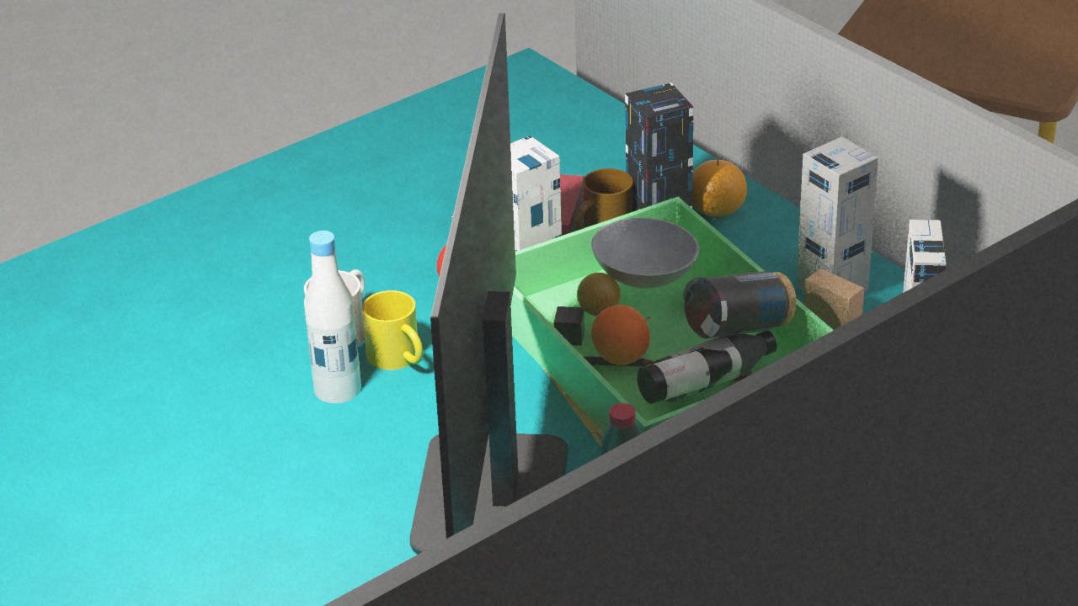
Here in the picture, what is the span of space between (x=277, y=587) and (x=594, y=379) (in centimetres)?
46.6

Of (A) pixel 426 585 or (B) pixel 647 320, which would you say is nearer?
(A) pixel 426 585

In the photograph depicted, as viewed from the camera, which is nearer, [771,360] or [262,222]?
[771,360]

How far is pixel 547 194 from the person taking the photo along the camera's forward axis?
2.805 meters

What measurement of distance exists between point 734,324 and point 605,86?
0.941 meters

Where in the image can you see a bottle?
(686, 373)

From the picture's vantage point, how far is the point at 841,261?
277.2 centimetres

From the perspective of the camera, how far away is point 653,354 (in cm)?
273.1

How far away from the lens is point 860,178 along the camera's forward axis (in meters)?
2.713

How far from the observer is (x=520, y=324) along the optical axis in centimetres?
274.3

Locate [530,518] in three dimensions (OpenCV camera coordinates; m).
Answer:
(-0.007, 0.178, 1.761)

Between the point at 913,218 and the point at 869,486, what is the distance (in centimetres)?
97.4

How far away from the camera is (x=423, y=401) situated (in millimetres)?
2673

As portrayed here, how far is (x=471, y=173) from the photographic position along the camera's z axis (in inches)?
86.89

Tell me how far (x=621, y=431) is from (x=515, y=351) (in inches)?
14.20

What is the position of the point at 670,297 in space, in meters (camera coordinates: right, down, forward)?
(0.176, -0.007, 2.833)

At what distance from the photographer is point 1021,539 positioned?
91.74 inches

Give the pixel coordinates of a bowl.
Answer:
(644, 252)
